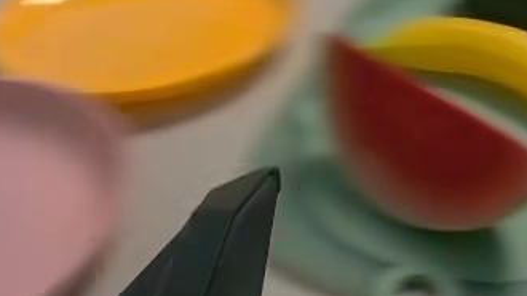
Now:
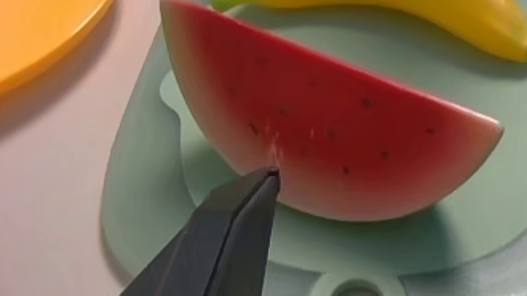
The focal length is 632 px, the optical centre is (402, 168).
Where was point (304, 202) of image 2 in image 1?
[393, 206]
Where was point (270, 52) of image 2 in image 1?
[391, 79]
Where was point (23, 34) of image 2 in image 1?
[206, 55]
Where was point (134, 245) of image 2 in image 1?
hidden
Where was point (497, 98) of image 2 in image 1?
out of view
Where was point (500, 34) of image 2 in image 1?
out of view
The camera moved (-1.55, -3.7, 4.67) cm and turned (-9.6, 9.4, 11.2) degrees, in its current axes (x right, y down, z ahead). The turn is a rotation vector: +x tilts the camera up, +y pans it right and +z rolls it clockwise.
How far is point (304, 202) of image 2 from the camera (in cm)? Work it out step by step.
In image 1: (393, 206)
Lens distortion: small
With the camera's turn undone = (393, 206) rotated by (9.6, -9.4, -11.2) degrees = (286, 111)
Disparity in y = 111 - 202 = -91 px
Pixels from centre = 111 - 168 = -57 px
Depth = (focal length · move down - pixels from centre · move ahead) / disparity = (632 · (-3.7) - (-57) · 4.67) / (-91) = (-2338.4 - (-266.19)) / (-91) = -2072.21 / (-91) = 22.8 cm
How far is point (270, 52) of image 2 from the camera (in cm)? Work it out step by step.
In image 1: (391, 79)
Lens distortion: small
With the camera's turn undone = (391, 79) rotated by (9.6, -9.4, -11.2) degrees = (255, -20)
Disparity in y = -20 - 52 = -72 px
Pixels from centre = -20 - 168 = -188 px
Depth = (focal length · move down - pixels from centre · move ahead) / disparity = (632 · (-3.7) - (-188) · 4.67) / (-72) = (-2338.4 - (-877.96)) / (-72) = -1460.44 / (-72) = 20.3 cm
